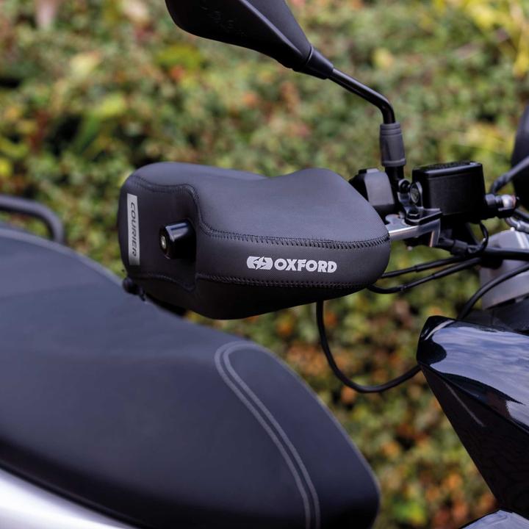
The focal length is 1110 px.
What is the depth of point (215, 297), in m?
1.123
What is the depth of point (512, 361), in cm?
113.2
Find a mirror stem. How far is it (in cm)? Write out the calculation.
Pixel: (386, 128)
Edges: (335, 68), (402, 177)
Span in pixels = √((402 - 335)² + (177 - 68)²) = 128 px
Actual span ≈ 14.5 cm
Distance = focal length · actual span / span in pixels = 1110 · 14.5 / 128 = 125.7 cm
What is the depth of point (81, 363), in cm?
146.8
